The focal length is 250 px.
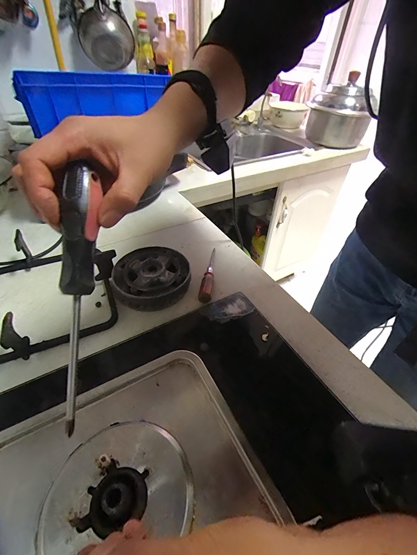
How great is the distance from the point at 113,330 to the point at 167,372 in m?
0.11

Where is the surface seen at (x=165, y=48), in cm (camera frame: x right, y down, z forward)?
(-16.5, -87.8, 97.2)

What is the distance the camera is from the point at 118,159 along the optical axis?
196mm

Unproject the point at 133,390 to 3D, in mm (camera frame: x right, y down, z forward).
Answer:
(-90, 136, 304)

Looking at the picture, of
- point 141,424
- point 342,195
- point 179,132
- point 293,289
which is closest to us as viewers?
point 179,132

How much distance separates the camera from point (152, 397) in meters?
0.30

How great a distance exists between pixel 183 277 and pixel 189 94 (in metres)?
0.24

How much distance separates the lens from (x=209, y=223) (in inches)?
23.60

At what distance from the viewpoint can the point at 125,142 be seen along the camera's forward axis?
0.656 feet

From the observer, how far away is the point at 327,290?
557 millimetres

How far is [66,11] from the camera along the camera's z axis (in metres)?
0.74

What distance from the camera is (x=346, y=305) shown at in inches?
20.28

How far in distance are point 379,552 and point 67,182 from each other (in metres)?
0.27

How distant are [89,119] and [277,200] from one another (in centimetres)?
90.9

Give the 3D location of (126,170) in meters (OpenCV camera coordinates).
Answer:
(-0.063, -0.082, 0.194)

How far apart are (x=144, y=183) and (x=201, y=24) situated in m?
1.29

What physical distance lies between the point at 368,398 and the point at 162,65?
49.13 inches

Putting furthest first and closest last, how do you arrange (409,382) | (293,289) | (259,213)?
(293,289) → (259,213) → (409,382)

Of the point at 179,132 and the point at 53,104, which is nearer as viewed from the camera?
the point at 179,132

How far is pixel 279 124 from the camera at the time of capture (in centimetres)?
122.1

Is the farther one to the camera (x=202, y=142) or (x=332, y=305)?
(x=332, y=305)

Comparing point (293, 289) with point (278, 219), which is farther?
point (293, 289)

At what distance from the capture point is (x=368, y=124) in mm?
984
